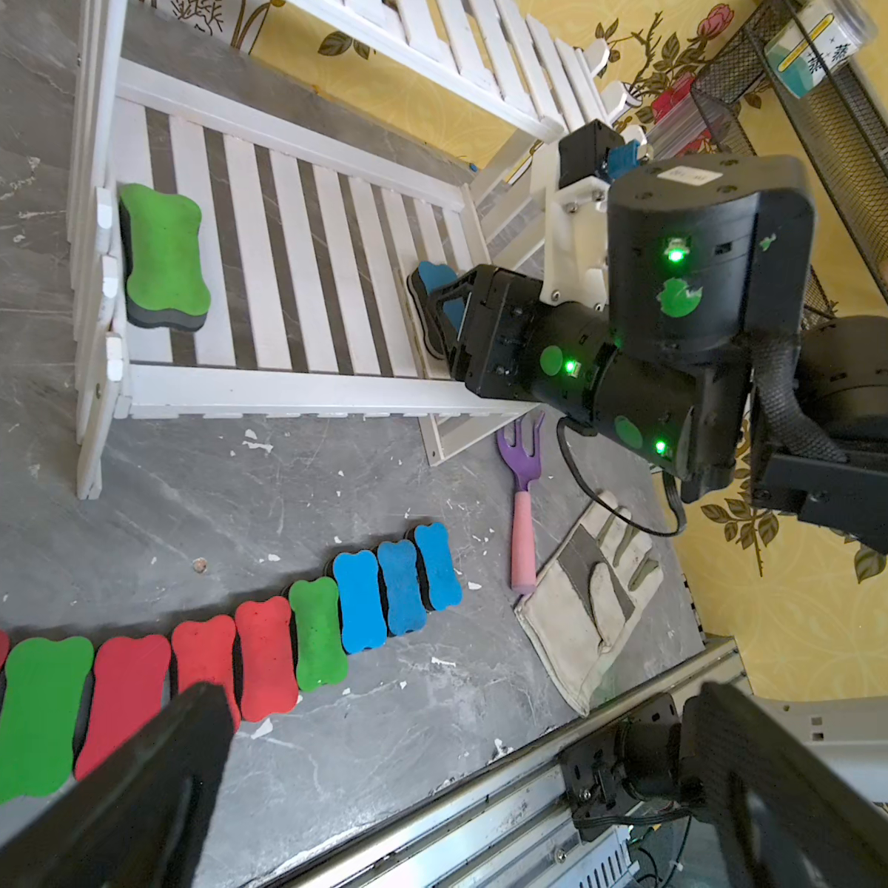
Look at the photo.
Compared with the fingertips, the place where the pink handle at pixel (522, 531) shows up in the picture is higher.
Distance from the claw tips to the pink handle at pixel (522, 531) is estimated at 45 cm.
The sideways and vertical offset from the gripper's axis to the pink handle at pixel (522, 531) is 7 cm right and 24 cm down.
